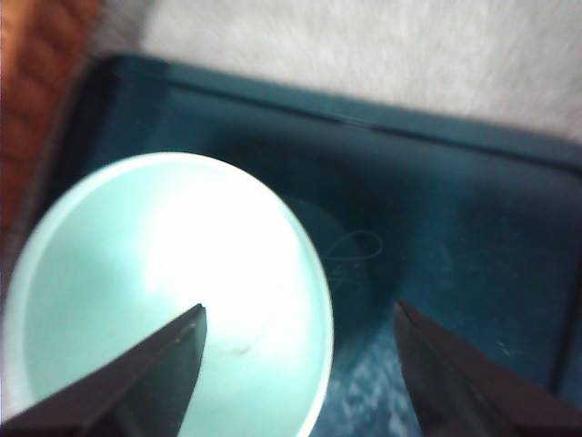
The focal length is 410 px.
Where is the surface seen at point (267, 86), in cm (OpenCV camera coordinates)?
(-1.5, -6.4, 20.1)

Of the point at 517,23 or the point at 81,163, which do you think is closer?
the point at 517,23

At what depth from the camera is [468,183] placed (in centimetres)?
17.6

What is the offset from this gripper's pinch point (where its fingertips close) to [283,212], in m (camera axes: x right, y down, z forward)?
(-0.006, -0.031, 0.017)

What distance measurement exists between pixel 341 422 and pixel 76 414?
13.2 centimetres

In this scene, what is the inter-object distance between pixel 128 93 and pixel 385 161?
141mm

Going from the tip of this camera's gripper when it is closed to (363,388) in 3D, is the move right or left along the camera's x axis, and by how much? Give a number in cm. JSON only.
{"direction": "right", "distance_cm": 2.7}

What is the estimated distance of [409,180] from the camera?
0.18 meters

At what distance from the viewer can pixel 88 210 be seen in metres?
0.16

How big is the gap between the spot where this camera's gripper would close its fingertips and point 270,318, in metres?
0.07

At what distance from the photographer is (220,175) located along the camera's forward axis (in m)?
0.15

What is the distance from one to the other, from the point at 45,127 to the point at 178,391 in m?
0.18

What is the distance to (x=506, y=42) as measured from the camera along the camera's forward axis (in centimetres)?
18.3

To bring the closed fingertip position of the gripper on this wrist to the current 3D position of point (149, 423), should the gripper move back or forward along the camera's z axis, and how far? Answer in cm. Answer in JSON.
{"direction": "back", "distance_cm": 3.5}

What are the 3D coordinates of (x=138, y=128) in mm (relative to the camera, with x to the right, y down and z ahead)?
(-84, -47, 218)

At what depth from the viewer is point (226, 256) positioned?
19.4cm

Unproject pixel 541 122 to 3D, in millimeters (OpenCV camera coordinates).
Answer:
(103, -40, 175)

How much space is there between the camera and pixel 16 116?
0.634 ft

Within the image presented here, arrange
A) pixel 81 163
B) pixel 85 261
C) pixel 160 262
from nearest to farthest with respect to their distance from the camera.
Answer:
1. pixel 85 261
2. pixel 160 262
3. pixel 81 163

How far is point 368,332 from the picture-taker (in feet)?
0.59

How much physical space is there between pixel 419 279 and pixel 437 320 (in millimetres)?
18

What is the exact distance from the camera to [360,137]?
0.621 feet

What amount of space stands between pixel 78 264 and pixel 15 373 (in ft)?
0.15

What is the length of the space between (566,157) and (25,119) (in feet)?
0.80

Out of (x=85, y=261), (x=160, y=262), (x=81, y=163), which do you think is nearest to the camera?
(x=85, y=261)

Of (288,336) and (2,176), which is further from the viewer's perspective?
(2,176)
